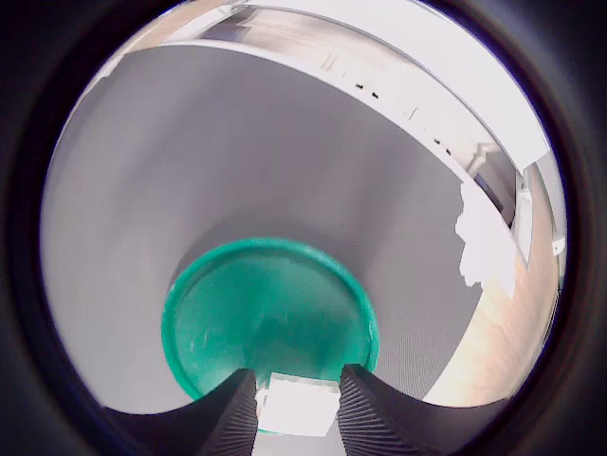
Prompt: How far is pixel x=488, y=141 from where the picture was taken?
Response: 16.4 cm

Prompt: Which one is less deep in the scene, pixel x=379, y=145 or pixel x=410, y=102?
Response: pixel x=379, y=145

Prompt: Judging from the image, how far is pixel x=484, y=318 from pixel x=379, y=145?
Response: 11.6 cm

Prompt: Please report the distance between the lens and the green lid at x=270, y=318.
Response: 9.2 cm

Prompt: If I'm looking through this camera, how far away is pixel x=248, y=219?
Response: 9.4 cm

Prompt: How much distance separates the camera from pixel x=355, y=71?
Response: 18.8 cm

Prompt: Along the viewing direction, how far away is pixel x=484, y=318?
Response: 11.2 cm

